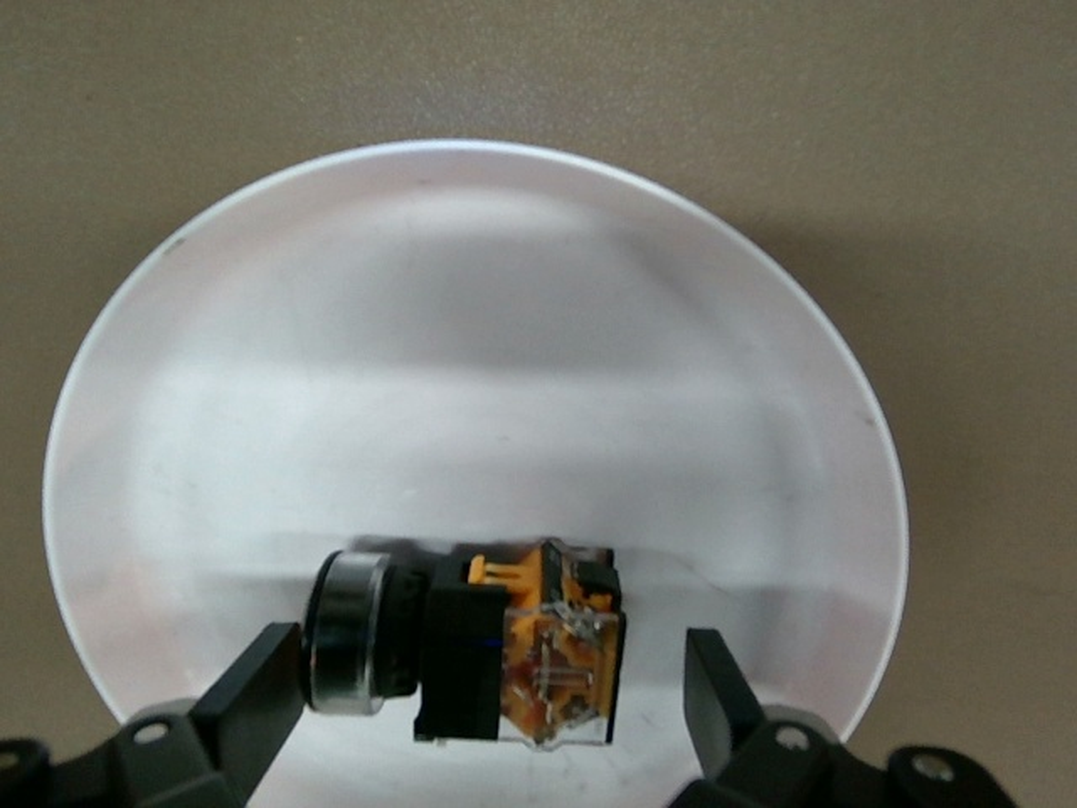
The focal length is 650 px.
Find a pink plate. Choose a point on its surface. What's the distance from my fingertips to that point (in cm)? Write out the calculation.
Where the fingertips would meet: at (499, 644), depth ~ 16.4 cm
Pink plate: at (473, 322), depth ~ 14.1 cm
Ahead = object depth - fingertip depth = 14.1 - 16.4 = -2.3 cm
Right of the fingertips ~ -0.4 cm
Down from the fingertips ~ -7.8 cm
Total distance = sqrt(ahead**2 + right**2 + down**2) = sqrt((-2.3)**2 + (-0.4)**2 + (-7.8)**2) = 8.1 cm
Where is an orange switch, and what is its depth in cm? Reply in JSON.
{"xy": [473, 640], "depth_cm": 13.5}
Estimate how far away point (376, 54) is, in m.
0.130
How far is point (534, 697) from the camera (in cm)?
13.6
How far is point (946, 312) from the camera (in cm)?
13.9
